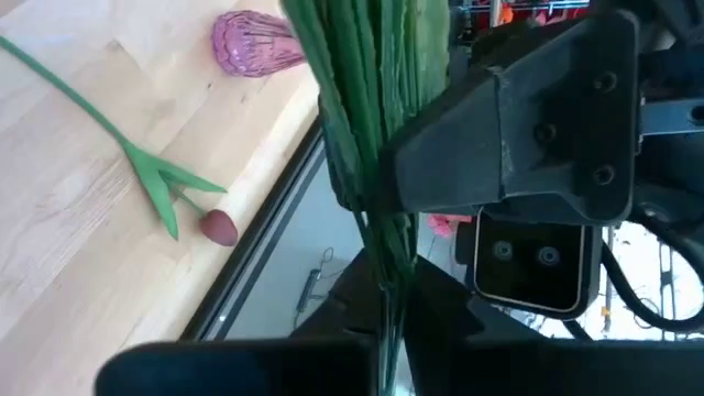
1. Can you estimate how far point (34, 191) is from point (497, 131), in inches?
12.6 in or so.
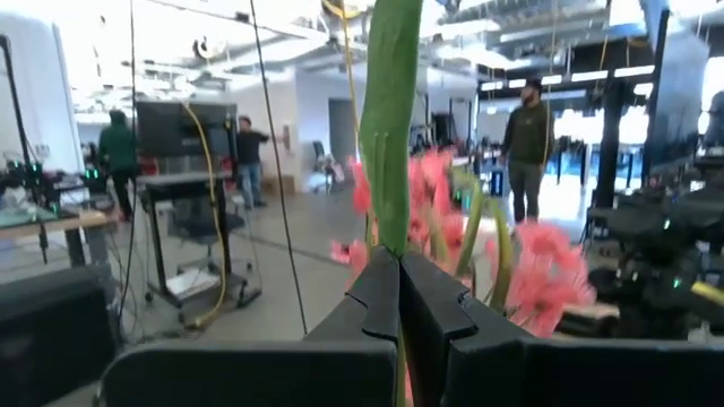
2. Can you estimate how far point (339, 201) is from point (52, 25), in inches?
156.0 in or so.
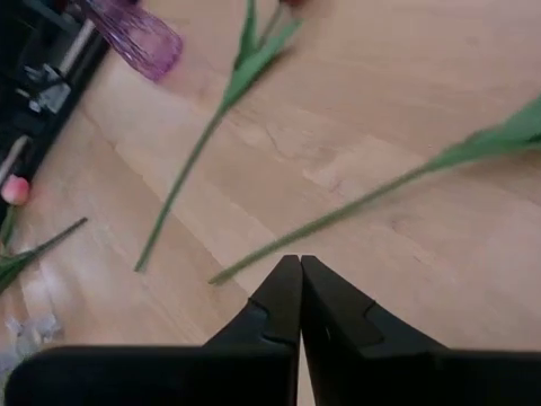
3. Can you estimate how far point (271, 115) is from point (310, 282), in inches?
9.8 in or so.
